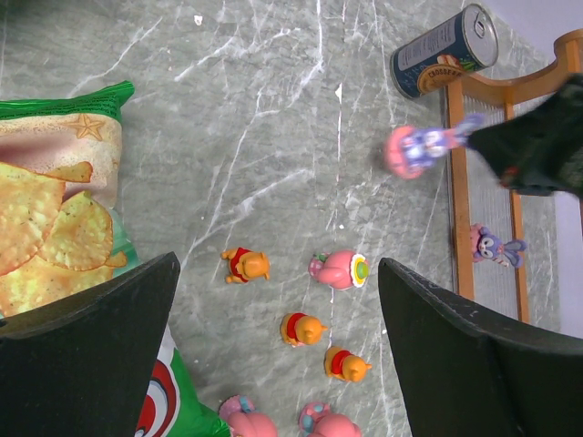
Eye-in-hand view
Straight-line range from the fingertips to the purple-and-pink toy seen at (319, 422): twenty-six centimetres.
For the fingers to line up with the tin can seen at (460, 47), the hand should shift twenty centimetres right.
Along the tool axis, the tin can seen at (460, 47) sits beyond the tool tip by thirty-three centimetres.
